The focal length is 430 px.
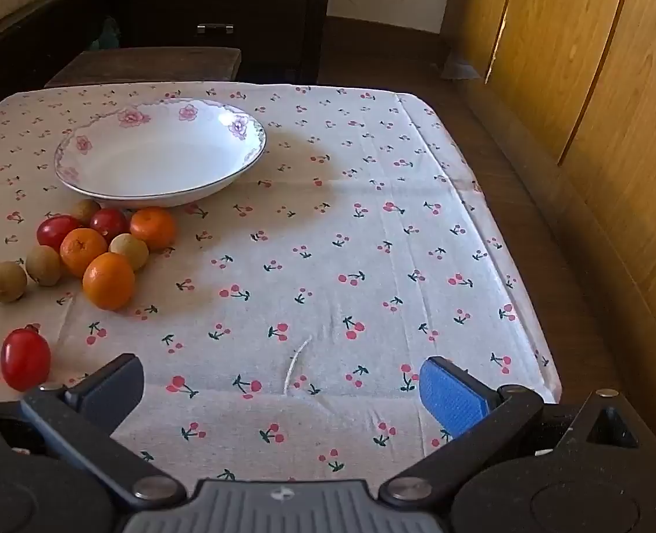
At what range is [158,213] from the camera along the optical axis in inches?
11.33

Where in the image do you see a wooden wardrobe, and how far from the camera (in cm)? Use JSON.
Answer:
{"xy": [627, 59], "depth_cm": 54.9}

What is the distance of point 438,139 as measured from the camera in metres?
0.459

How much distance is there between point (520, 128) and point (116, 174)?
904 mm

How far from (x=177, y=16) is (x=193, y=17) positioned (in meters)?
0.042

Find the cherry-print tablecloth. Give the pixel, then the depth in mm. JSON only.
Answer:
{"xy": [365, 263], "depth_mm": 312}

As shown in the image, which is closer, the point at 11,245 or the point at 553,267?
the point at 11,245

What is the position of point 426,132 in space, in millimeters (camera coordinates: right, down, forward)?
(114, -151, 468)

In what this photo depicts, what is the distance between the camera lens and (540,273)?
747mm

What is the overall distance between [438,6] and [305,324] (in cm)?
144.8

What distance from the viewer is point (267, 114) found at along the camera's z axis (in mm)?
460

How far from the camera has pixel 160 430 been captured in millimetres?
202

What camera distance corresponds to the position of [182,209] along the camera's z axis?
325mm

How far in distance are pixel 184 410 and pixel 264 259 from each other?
0.125 meters

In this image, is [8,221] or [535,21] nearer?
[8,221]

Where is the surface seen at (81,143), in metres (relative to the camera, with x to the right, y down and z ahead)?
(-0.223, -0.113, 0.337)

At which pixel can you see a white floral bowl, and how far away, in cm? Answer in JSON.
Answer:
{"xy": [161, 158], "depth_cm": 36.4}

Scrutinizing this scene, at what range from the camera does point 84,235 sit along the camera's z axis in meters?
0.253

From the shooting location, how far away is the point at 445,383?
11.7 cm

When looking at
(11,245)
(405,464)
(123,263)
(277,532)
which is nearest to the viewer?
(277,532)

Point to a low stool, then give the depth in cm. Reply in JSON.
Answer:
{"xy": [150, 66], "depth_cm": 53.8}
